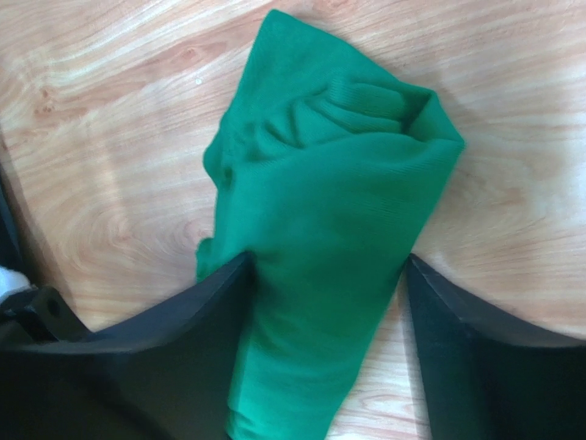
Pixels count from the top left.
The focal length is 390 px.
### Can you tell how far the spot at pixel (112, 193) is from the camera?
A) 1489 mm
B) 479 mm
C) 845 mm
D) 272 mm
D) 272 mm

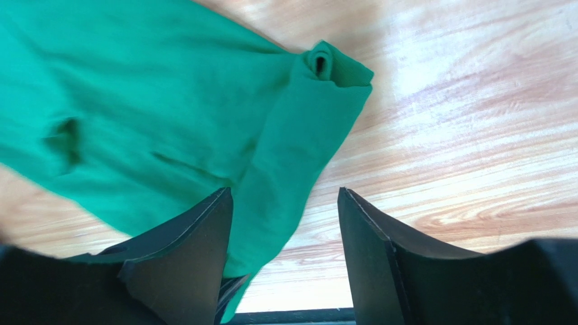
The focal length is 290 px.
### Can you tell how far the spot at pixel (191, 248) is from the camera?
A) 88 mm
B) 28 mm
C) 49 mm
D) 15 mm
A) 88 mm

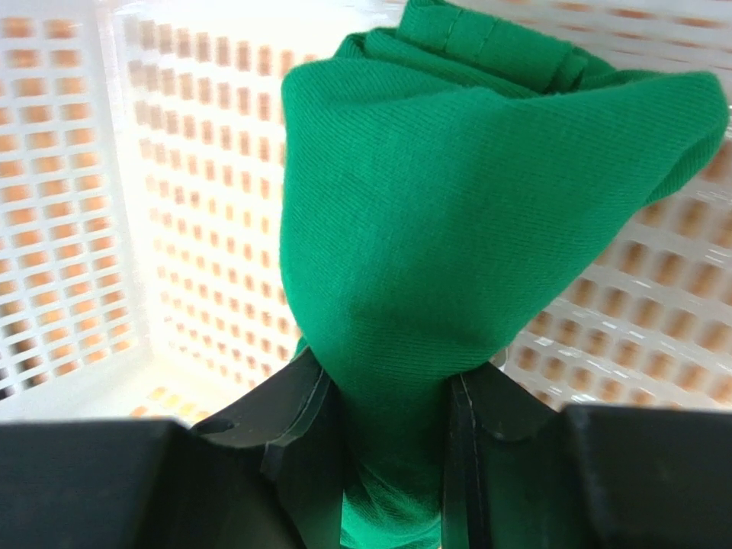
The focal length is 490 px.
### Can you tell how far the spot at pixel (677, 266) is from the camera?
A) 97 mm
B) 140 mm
B) 140 mm

